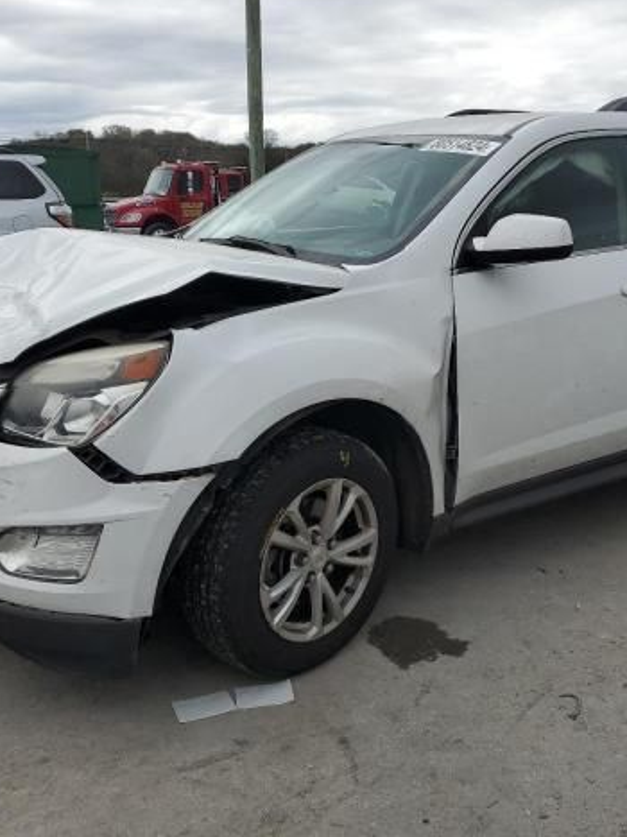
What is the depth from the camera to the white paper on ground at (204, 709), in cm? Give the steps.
Opposite edges: (174, 714), (234, 700)
True span parallel to the image plane ≈ 18.3 cm
Span in pixels = √((234 - 174)² + (714 - 700)²) = 62 px
Focal length ≈ 950 px
Distance from the camera = focal length × true span / span in pixels = 950 × 18.3 / 62 = 280.4 cm
